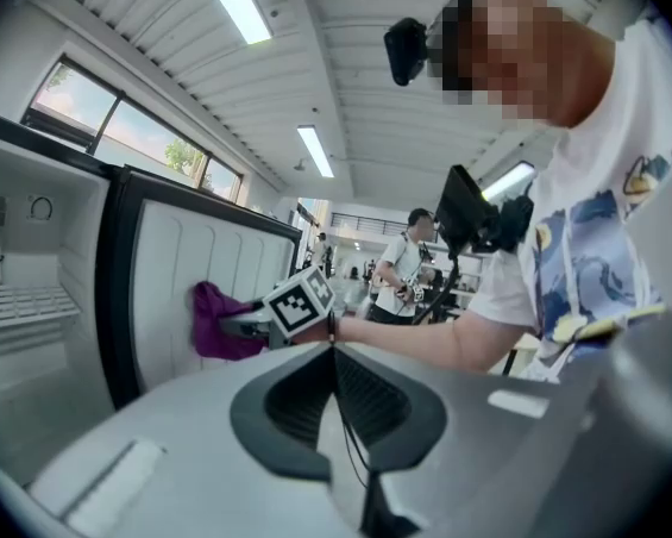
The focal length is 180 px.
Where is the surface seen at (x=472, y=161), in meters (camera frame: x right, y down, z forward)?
(1.839, -1.391, 1.823)

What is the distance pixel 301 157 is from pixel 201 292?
3.092 m

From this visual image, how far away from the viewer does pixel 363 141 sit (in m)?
2.004

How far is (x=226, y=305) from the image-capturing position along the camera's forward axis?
0.262 m

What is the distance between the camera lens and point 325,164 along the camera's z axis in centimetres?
217.2

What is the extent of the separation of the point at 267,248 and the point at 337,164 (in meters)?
2.758

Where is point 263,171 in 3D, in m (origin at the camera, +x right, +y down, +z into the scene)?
(-1.397, -1.871, 3.016)

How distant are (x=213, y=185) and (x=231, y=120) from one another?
112.6cm

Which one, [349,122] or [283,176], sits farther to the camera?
[283,176]

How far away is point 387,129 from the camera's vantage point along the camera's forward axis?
5.586ft

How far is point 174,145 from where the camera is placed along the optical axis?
1.542 m

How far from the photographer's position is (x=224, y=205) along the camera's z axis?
0.811 ft

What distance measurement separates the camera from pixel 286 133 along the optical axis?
203.0 centimetres

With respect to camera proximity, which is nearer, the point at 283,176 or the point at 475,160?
the point at 475,160

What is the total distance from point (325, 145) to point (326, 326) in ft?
8.846

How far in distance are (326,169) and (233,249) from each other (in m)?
2.416

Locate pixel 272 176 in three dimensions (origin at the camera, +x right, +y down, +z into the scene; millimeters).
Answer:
(-1309, -1922, 3322)

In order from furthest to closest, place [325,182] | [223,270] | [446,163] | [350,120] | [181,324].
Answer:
[325,182] > [446,163] > [350,120] > [223,270] > [181,324]

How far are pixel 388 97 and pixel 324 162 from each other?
1.117m

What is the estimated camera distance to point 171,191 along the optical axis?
169 mm

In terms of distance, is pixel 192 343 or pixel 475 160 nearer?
pixel 192 343

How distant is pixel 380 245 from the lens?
143.51 inches

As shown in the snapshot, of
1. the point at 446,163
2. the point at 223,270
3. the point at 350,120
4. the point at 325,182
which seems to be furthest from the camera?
the point at 325,182
